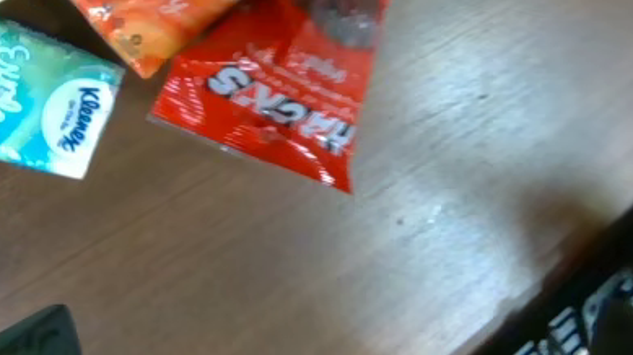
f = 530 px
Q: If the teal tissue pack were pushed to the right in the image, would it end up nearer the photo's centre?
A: yes
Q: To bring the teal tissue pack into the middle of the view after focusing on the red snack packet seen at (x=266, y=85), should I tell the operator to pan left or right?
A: left
